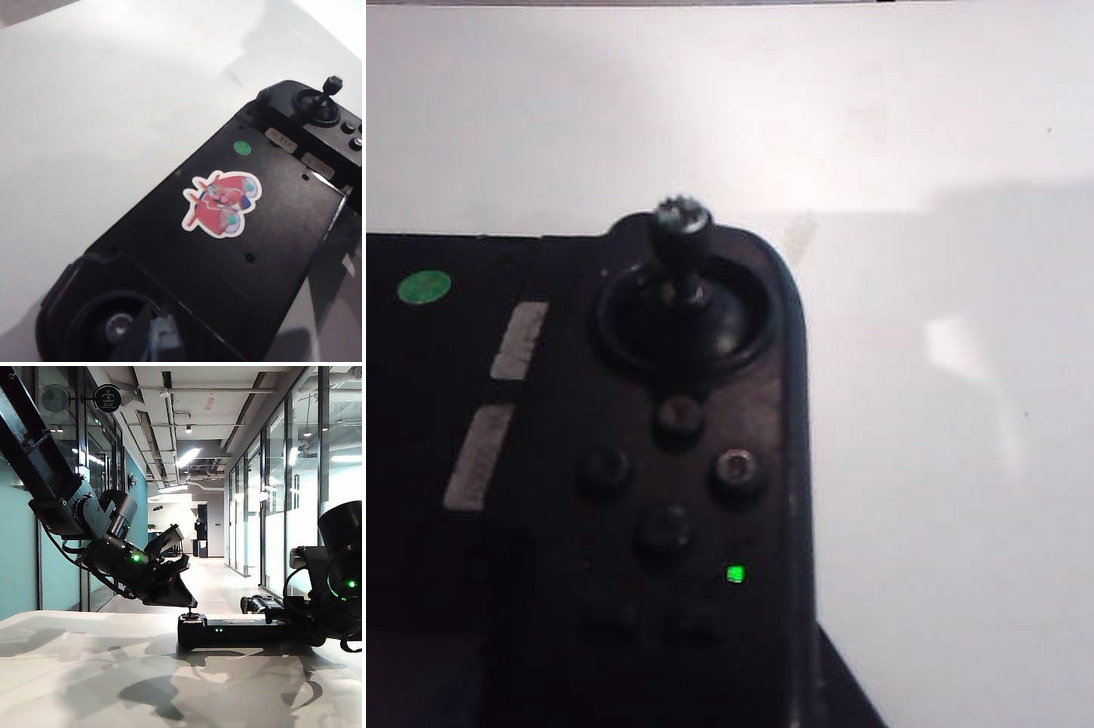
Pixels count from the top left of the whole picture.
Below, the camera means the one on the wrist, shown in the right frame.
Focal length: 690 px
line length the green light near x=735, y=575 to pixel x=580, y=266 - 6.6 cm.
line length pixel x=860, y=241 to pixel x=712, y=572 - 12.2 cm.
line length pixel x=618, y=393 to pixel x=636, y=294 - 2.1 cm.
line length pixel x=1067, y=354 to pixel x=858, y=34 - 14.3 cm.
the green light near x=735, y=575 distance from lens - 8.5 cm.
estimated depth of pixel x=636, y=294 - 11.7 cm.
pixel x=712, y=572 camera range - 8.6 cm.
